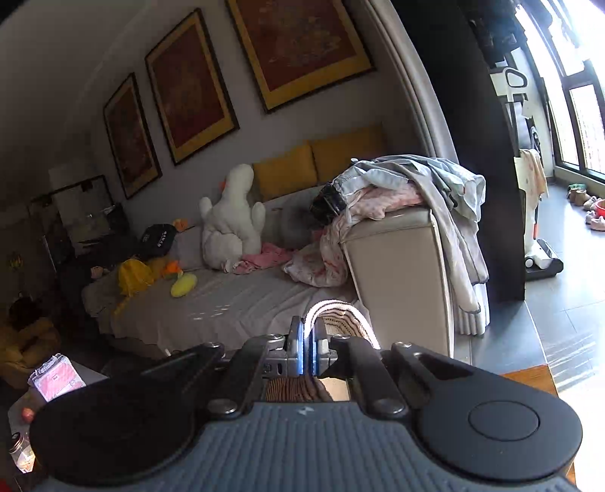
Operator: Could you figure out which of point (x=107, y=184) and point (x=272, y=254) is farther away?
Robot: I'd go with point (x=107, y=184).
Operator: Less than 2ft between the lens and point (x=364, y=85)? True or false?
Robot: false
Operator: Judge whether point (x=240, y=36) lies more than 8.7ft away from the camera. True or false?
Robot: false
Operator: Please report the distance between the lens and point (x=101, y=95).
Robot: I'd say 6.2ft.
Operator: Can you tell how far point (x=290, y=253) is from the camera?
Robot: About 4.4ft from the camera.
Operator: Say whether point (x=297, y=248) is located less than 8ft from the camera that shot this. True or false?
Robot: true
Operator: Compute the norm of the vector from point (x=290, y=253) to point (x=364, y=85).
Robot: roughly 3.1ft
